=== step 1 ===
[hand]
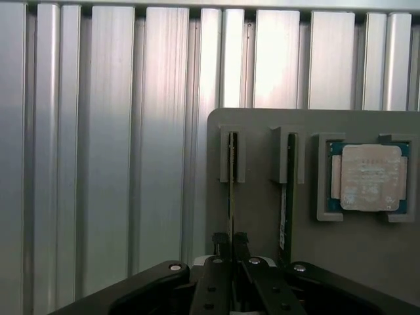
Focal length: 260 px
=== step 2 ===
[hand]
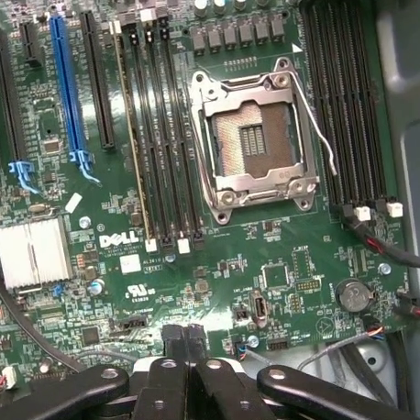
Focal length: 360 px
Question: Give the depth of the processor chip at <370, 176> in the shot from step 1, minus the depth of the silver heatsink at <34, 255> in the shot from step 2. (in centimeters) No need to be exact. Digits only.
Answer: -8

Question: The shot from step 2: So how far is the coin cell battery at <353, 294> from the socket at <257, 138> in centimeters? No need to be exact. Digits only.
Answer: 12

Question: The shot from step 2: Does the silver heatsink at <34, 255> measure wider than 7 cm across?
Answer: no

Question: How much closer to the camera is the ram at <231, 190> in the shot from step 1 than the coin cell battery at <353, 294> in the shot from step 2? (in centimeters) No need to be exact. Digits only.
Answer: 8

